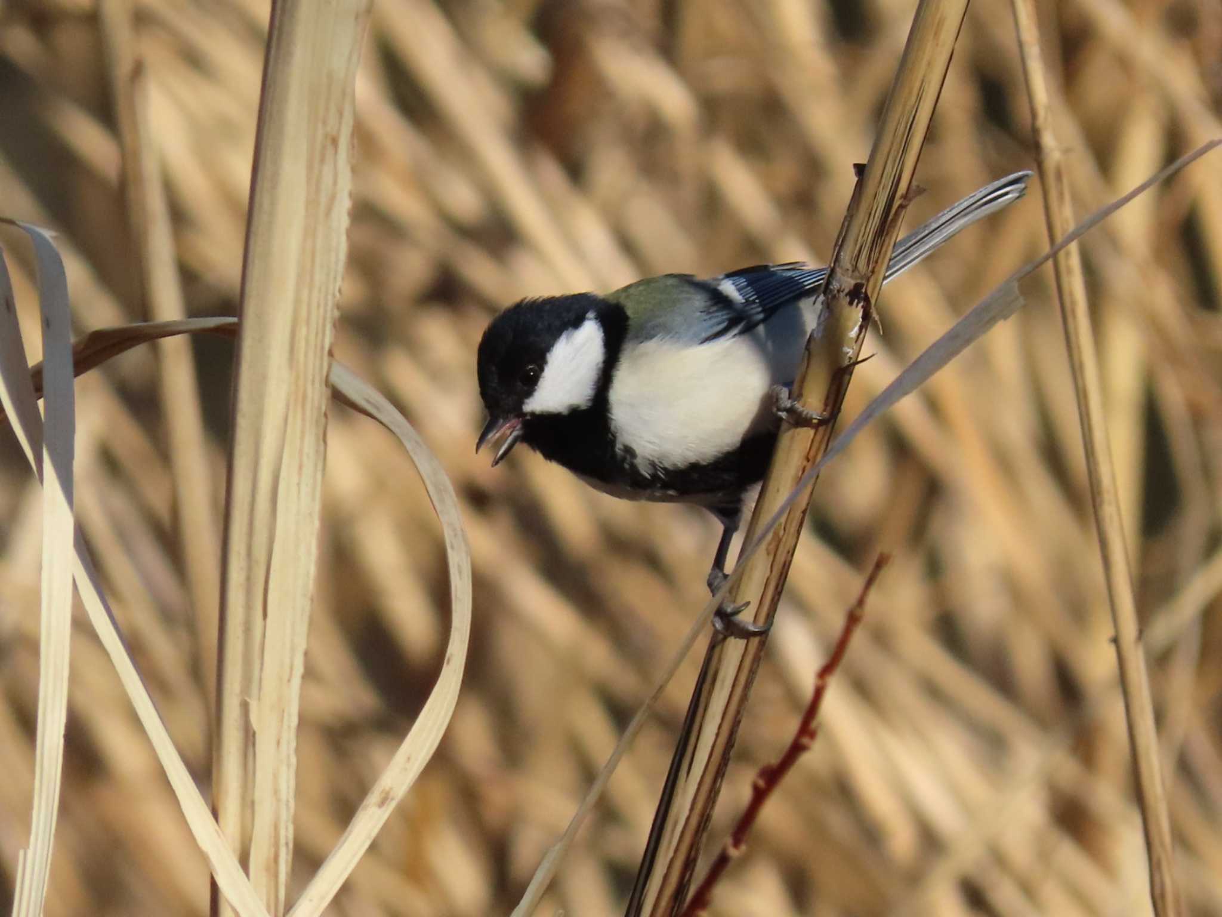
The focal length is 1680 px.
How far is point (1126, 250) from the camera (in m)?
0.465
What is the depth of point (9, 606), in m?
0.424
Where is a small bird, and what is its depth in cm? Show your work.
Position in the image: (676, 377)
Edge pixels: (475, 450), (1023, 191)
Size in pixels = √((1023 - 475)² + (450 - 191)²) = 606 px
Actual size ≈ 13.2 cm
Distance = focal length · actual size / size in pixels = 1680 · 13.2 / 606 = 36.6 cm
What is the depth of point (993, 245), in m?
0.489
